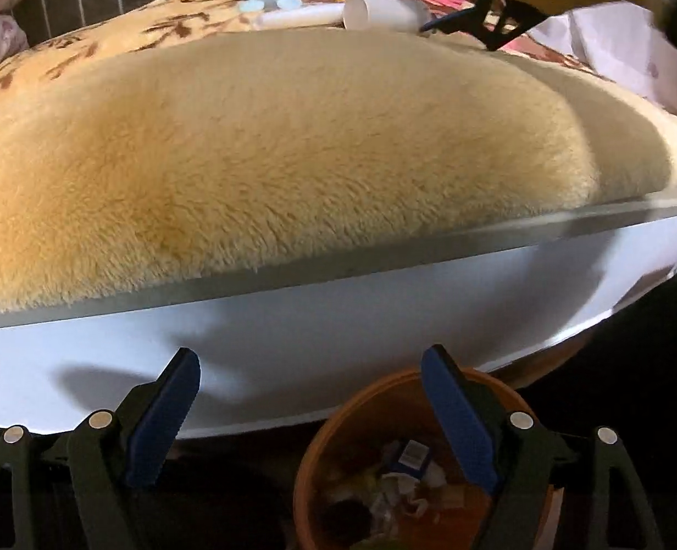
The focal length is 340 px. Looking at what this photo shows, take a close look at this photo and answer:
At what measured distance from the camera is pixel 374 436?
408mm

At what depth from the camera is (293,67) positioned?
112 mm

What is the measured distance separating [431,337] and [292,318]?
15.4cm

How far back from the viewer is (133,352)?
0.197m

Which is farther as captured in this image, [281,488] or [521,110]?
[281,488]

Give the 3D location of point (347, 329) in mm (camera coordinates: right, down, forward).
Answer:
(6, 40, 247)

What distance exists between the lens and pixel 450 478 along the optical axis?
398 millimetres

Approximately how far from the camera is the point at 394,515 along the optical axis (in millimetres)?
358

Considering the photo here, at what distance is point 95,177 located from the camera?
8.5cm

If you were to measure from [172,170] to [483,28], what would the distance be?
26.5cm

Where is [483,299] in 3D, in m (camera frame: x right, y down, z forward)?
(0.125, 0.022, 0.273)

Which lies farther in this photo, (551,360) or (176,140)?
(551,360)

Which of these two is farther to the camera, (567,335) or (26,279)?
(567,335)

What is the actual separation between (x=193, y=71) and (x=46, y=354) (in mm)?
216

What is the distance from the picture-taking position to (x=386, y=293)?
21.7 cm

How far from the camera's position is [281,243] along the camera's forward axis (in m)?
0.106

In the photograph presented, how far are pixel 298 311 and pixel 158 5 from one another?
593mm

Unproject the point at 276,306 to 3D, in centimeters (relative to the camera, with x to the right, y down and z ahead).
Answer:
(-3.6, 1.8, 19.6)

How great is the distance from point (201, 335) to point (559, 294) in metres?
0.374

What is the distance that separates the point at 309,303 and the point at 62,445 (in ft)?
0.517

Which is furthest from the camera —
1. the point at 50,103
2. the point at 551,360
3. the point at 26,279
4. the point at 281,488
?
the point at 551,360

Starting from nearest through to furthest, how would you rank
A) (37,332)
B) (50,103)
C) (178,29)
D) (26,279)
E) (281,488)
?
1. (26,279)
2. (50,103)
3. (37,332)
4. (178,29)
5. (281,488)

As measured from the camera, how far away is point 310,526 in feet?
0.696
